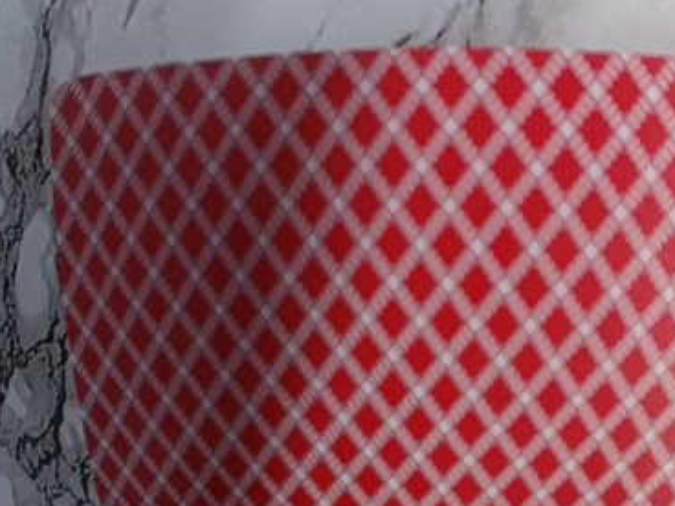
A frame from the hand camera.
Input: Please identify which of point [279, 415] and point [10, 428] is nearest the camera. Tell me briefly.
Output: Point [279, 415] sits closer.
Input: Which one's nearer, point [560, 455] or point [6, 248]? Tell me briefly.
Output: Point [560, 455] is closer.
